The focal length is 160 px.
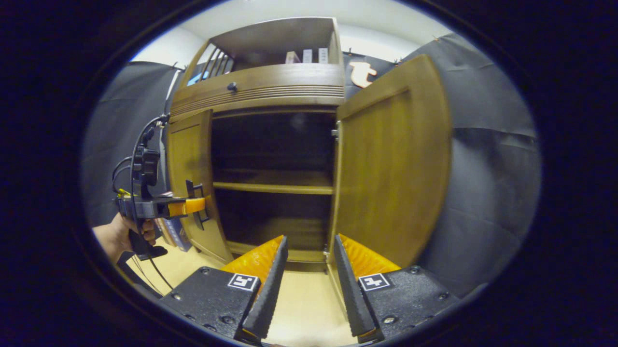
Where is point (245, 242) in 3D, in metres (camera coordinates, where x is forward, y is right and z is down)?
(0.529, -0.259, 0.295)

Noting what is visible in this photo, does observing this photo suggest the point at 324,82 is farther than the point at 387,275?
Yes

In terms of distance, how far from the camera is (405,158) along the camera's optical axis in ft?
0.420

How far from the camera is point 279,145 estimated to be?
624 millimetres

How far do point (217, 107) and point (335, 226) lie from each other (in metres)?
0.471

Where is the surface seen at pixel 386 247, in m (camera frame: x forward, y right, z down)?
(0.152, 0.092, 0.097)

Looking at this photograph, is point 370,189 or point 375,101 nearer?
point 375,101

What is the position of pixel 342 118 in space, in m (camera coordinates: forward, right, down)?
(0.294, 0.067, -0.137)

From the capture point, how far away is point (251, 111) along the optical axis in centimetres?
32.2

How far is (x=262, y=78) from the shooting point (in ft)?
0.988

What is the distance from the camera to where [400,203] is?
137mm

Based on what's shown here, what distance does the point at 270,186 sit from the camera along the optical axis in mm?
398

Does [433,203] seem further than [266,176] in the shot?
No

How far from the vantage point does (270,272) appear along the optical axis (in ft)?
0.271

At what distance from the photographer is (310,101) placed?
31.2cm

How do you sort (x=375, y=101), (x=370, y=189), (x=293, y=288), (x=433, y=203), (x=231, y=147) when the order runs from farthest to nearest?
(x=231, y=147), (x=293, y=288), (x=370, y=189), (x=375, y=101), (x=433, y=203)

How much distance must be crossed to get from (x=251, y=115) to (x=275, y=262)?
38.7 centimetres

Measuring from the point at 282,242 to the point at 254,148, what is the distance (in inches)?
22.77

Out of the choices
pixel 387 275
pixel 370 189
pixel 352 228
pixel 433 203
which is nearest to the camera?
pixel 387 275

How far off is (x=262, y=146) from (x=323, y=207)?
0.437 meters

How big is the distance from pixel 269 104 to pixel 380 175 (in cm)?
29.4

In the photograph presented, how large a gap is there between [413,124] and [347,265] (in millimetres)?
142

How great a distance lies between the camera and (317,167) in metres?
0.654
